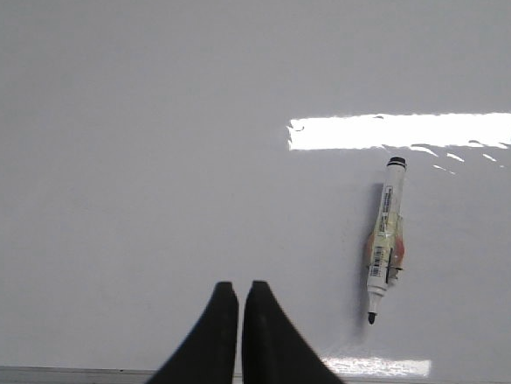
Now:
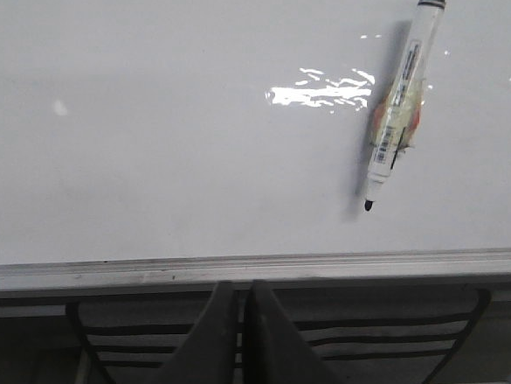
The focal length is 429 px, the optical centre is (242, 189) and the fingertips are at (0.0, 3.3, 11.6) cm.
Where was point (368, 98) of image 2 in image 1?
[360, 236]
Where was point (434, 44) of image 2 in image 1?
[403, 192]
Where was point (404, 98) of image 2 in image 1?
[387, 225]
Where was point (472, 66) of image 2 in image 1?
[438, 216]
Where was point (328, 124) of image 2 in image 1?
[329, 253]
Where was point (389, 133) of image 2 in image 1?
[379, 251]
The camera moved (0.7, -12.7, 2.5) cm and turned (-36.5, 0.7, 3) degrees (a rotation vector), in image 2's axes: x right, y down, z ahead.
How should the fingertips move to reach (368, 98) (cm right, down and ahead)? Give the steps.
Match in image 1: (360, 236)
Lens distortion: small
With the camera's turn undone = (360, 236) rotated by (36.5, -0.7, -3) degrees = (367, -68)
Parallax in y = -68 − 98 = -166 px
Pixels from centre = -68 − 189 = -257 px
Depth = (focal length × move down − pixels from centre × move ahead) ÷ parallax = (429 × (-12.7) − (-257) × 2.5) ÷ (-166) = (-5448.3 − (-642.5)) ÷ (-166) = -4805.8 ÷ (-166) = 29.0 cm
Right of the camera = (x − centre x) × depth ÷ focal length = (368 − 242) × 29.0 ÷ 429 = 8.5 cm
Down from the camera = (y − centre y) × depth ÷ focal length = (98 − 189) × 29.0 ÷ 429 = -6.2 cm
Offset = (right, down, depth) − fingertips = (8.5, -6.2, 29.0) − (0.0, 3.3, 11.6) = (8.5, -9.5, 17.4) cm
Between the fingers? no
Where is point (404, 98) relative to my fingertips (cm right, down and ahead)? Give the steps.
Match in image 1: (387, 225)
Lens distortion: small
With the camera's turn undone = (387, 225) rotated by (36.5, -0.7, -3) degrees = (400, -85)
Parallax in y = -85 − 98 = -183 px
Pixels from centre = -85 − 189 = -274 px
Depth = (focal length × move down − pixels from centre × move ahead) ÷ parallax = (429 × (-12.7) − (-274) × 2.5) ÷ (-183) = (-5448.3 − (-685)) ÷ (-183) = -4763.3 ÷ (-183) = 26.0 cm
Right of the camera = (x − centre x) × depth ÷ focal length = (404 − 242) × 26.0 ÷ 429 = 9.8 cm
Down from the camera = (y − centre y) × depth ÷ focal length = (98 − 189) × 26.0 ÷ 429 = -5.5 cm
Offset = (right, down, depth) − fingertips = (9.8, -5.5, 26.0) − (0.0, 3.3, 11.6) = (9.8, -8.8, 14.4) cm
Between the fingers? no
